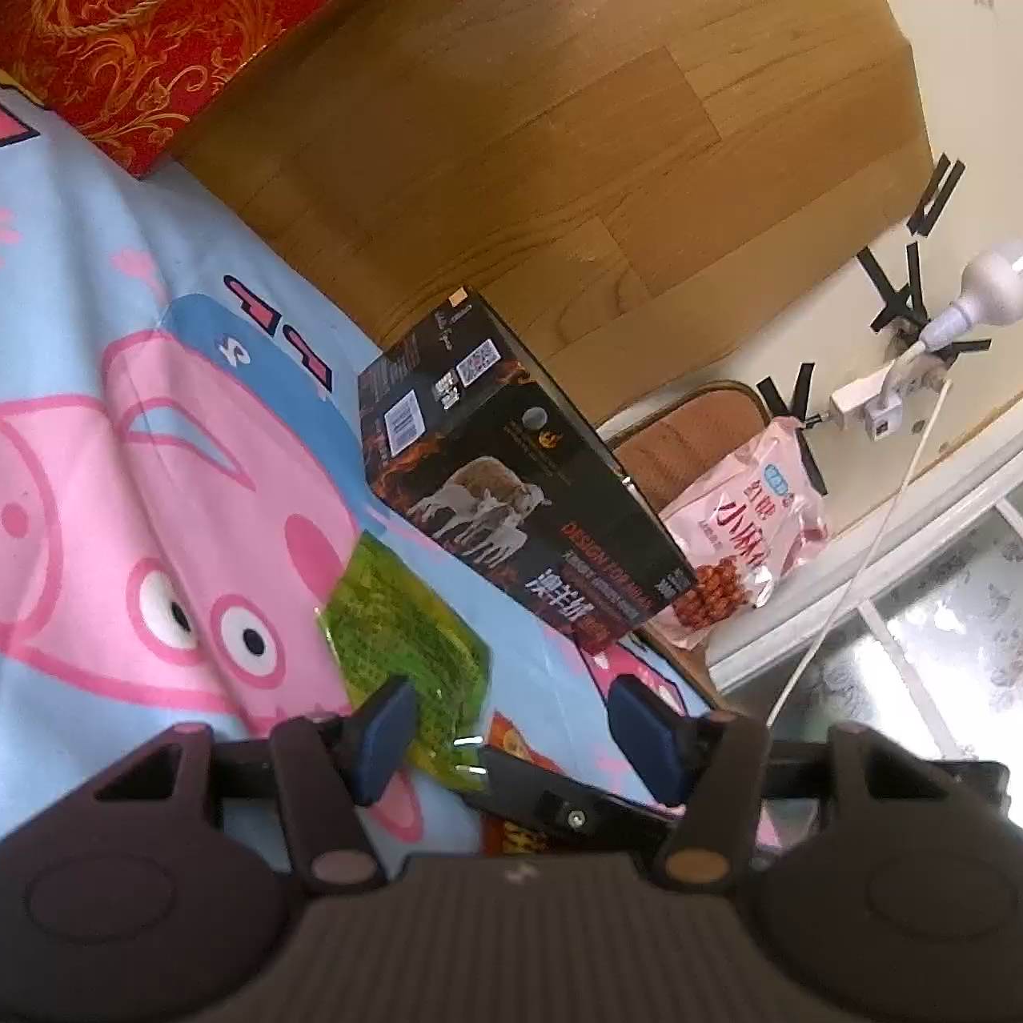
the dark box at (475,446) long side = 21.1 centimetres
the dark box at (475,446) breadth = 8.5 centimetres
estimated 3D distance, the dark box at (475,446) to the pink snack bag at (747,522) = 35.9 centimetres
